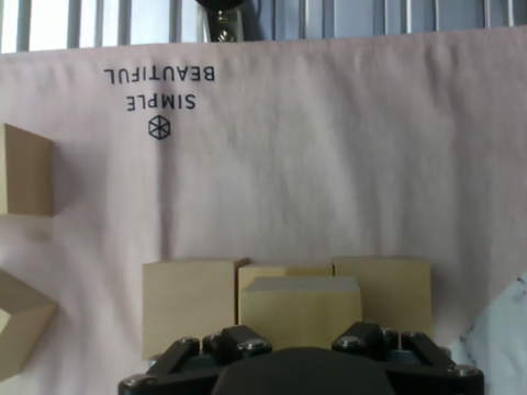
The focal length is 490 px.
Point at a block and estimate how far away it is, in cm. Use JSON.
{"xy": [3, 154], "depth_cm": 32.3}
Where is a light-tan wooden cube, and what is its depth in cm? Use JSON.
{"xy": [391, 278], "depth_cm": 31.4}
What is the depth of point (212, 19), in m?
0.367
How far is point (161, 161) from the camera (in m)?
0.377
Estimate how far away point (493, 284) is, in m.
0.370
